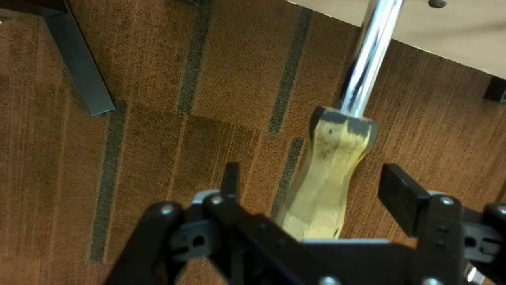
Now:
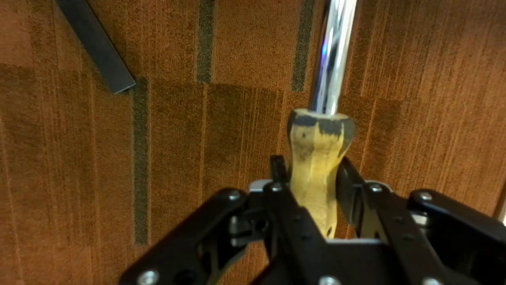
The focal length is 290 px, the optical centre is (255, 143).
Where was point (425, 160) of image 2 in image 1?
[381, 209]
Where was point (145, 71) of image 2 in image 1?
[126, 94]
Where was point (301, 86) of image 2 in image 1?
[277, 129]
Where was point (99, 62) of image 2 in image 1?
[80, 82]
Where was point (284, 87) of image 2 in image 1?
[261, 128]
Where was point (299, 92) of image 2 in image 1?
[274, 134]
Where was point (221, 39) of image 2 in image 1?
[207, 75]
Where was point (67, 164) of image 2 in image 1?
[28, 175]
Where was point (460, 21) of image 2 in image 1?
[428, 90]
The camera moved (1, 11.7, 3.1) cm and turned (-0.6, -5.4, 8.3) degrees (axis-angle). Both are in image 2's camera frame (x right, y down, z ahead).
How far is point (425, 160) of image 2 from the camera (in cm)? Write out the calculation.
Same point in image 1: (381, 209)
Lens distortion: small
Corrected for the turn = (381, 209) rotated by (0.6, 5.4, -8.3) degrees = (423, 187)
Shift in y = 187 - 160 = 27 px
Pixels from centre = 187 - 143 = 44 px
Depth = (focal length * move down - pixels from centre * move ahead) / shift = (290 * 11.7 - 44 * 3.1) / 27 = (3393 - 136.4) / 27 = 3256.6 / 27 = 120.6 cm
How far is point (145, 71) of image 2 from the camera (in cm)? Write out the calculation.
Same point in image 1: (126, 94)
Lens distortion: small
Corrected for the turn = (126, 94) rotated by (0.6, 5.4, -8.3) degrees = (152, 109)
Shift in y = 109 - 71 = 38 px
Pixels from centre = 109 - 143 = -34 px
Depth = (focal length * move down - pixels from centre * move ahead) / shift = (290 * 11.7 - (-34) * 3.1) / 38 = (3393 - (-105.4)) / 38 = 3498.4 / 38 = 92.1 cm
